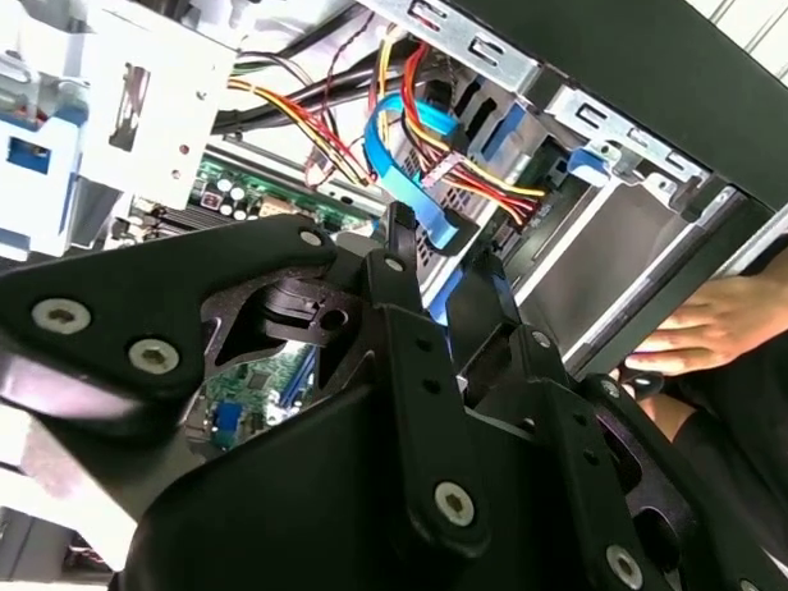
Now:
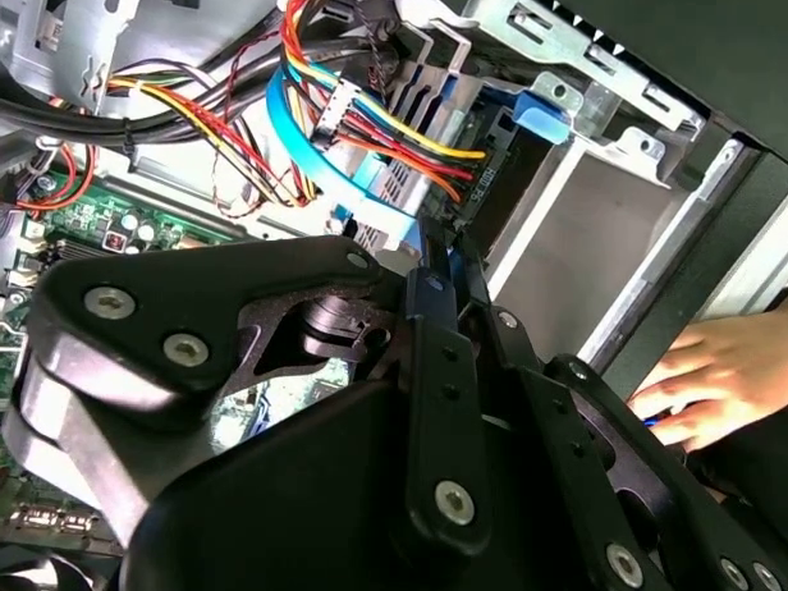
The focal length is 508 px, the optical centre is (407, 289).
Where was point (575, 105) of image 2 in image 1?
[614, 158]
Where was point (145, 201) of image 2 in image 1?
[234, 165]
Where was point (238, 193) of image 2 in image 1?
[316, 162]
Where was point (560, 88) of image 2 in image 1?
[605, 148]
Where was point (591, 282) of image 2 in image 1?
[607, 263]
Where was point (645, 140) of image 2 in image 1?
[663, 181]
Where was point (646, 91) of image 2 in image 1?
[669, 156]
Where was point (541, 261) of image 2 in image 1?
hidden
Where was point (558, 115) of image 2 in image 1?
[601, 165]
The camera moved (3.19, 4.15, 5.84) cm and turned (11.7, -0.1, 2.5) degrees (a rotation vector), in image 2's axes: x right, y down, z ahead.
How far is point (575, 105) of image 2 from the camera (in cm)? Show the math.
In image 1: (614, 158)
Lens distortion: small
Without the rotation = (614, 158) rotated by (-11.7, 0.1, -2.5) degrees = (605, 256)
Parallax in y = 256 - 105 = 151 px
Pixels from centre = 256 - 289 = -33 px
Depth = (focal length × move down - pixels from centre × move ahead) / parallax = (508 × 4.15 - (-33) × 5.84) / 151 = (2108.2 - (-192.72)) / 151 = 2300.92 / 151 = 15.2 cm
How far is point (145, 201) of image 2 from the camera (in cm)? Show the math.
In image 1: (234, 165)
Lens distortion: small
Without the rotation = (234, 165) rotated by (-11.7, 0.1, -2.5) degrees = (237, 278)
Parallax in x = 237 - 145 = 92 px
Pixels from centre = 237 - 407 = -170 px
Depth = (focal length × move right - pixels from centre × move ahead) / parallax = (508 × 3.19 - (-170) × 5.84) / 92 = (1620.52 - (-992.8)) / 92 = 2613.32 / 92 = 28.4 cm
